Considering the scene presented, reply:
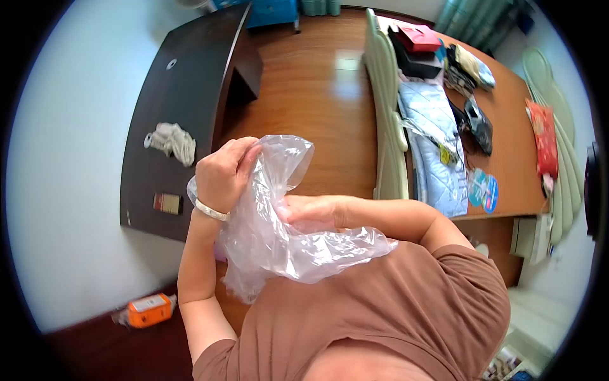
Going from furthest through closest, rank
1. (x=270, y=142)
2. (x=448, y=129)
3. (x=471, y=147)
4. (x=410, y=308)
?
1. (x=471, y=147)
2. (x=448, y=129)
3. (x=270, y=142)
4. (x=410, y=308)

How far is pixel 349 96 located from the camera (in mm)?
1737

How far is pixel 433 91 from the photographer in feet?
2.475

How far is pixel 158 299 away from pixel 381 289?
1214 millimetres

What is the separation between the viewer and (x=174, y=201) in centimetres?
66.4

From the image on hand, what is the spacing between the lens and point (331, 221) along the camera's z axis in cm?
31.6

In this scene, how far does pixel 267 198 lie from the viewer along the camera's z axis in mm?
238

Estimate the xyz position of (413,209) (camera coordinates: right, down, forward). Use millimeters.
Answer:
(192, 31, 304)

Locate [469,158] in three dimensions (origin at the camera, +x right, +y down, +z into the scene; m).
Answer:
(0.970, -0.197, 0.824)

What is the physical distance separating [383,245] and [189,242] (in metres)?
0.280

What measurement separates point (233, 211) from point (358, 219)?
20.3 cm

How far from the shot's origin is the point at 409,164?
0.838 metres

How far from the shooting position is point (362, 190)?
4.289 ft

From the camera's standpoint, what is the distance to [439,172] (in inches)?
26.89

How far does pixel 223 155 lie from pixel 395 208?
28.4cm

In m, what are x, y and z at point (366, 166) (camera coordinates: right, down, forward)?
(0.443, -0.185, 1.340)

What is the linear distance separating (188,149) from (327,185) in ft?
2.981

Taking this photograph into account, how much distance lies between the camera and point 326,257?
0.189m

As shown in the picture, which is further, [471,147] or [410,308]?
[471,147]

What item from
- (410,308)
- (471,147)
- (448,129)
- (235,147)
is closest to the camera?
(410,308)

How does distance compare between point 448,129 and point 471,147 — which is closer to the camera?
point 448,129

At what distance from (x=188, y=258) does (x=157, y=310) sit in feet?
3.170
